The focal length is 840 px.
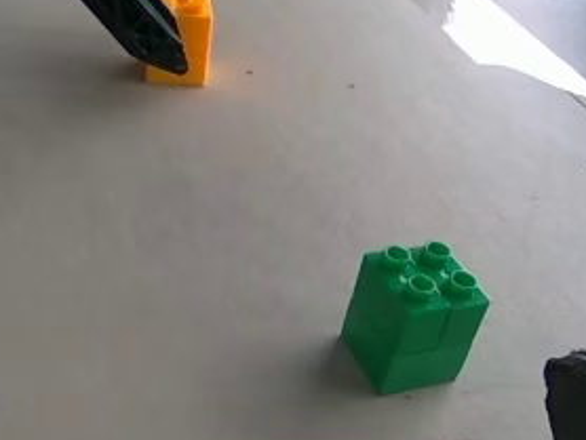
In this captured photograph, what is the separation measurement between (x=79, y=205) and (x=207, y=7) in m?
0.129

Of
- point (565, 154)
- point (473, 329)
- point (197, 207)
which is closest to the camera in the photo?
point (473, 329)

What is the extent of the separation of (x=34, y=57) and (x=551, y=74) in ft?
0.929

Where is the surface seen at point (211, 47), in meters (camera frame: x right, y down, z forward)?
(-0.044, -0.091, 0.449)

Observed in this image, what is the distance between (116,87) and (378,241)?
0.502 feet

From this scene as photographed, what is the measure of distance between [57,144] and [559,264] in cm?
21.6

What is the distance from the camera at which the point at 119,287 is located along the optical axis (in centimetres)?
29.4

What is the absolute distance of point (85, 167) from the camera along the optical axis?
0.347 metres

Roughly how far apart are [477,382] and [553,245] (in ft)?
0.316

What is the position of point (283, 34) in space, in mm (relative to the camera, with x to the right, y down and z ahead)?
(-6, -103, 478)

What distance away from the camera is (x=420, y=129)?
0.417 m

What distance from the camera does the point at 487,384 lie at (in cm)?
28.5

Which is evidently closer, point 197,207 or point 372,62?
point 197,207

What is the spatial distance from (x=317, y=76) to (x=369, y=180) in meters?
0.091

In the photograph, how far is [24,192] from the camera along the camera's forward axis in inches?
12.86

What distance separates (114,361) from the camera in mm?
265

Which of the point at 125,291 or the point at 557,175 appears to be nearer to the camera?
the point at 125,291

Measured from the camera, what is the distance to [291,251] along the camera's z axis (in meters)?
0.326

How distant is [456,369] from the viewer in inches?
11.05

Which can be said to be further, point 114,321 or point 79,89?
point 79,89

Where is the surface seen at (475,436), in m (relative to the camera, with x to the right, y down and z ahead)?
(0.057, 0.069, 0.266)

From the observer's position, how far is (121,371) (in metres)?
0.262

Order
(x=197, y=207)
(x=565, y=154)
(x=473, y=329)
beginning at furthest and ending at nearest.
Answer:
1. (x=565, y=154)
2. (x=197, y=207)
3. (x=473, y=329)
